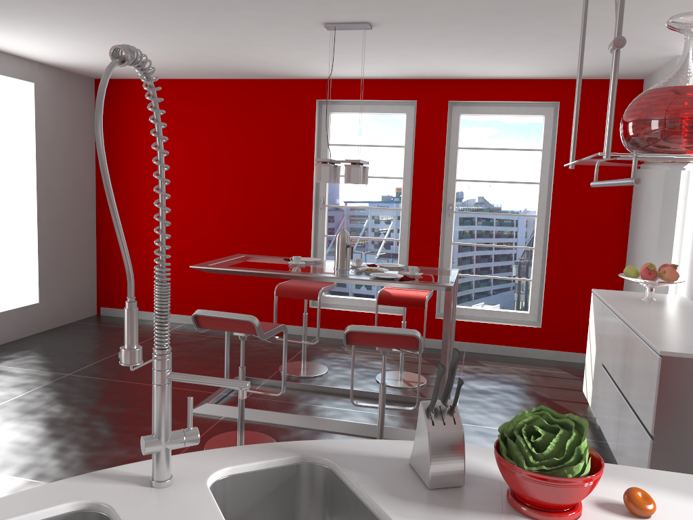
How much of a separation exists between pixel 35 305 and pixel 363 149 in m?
3.56

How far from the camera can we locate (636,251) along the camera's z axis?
16.8 ft

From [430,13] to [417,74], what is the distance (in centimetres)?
194

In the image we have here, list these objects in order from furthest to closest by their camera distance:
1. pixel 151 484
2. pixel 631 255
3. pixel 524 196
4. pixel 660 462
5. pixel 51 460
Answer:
pixel 524 196, pixel 631 255, pixel 51 460, pixel 660 462, pixel 151 484

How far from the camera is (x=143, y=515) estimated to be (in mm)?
1213

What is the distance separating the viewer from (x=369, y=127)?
600 centimetres

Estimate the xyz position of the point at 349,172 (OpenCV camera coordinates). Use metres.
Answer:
(0.02, -0.56, 3.86)

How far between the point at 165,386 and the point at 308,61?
14.2ft

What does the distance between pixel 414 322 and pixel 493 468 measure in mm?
4512

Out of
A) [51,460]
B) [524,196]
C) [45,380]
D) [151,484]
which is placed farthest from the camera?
[524,196]

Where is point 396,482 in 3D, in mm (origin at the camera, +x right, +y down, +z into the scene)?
(117, 516, 1393)

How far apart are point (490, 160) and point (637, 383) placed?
3165mm

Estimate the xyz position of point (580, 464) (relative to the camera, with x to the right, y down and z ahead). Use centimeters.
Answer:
(47, 41, 122)

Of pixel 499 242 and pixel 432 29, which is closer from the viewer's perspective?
pixel 432 29

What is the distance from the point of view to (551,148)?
5.64m

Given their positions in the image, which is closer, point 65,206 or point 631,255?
point 631,255

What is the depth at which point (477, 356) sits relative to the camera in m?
5.73

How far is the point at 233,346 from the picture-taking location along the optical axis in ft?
18.8

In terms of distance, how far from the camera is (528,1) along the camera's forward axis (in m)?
3.28

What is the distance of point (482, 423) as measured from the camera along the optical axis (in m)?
4.07

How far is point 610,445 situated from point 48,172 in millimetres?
5437

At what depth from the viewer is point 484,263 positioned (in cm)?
589

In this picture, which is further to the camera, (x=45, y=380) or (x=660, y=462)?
(x=45, y=380)
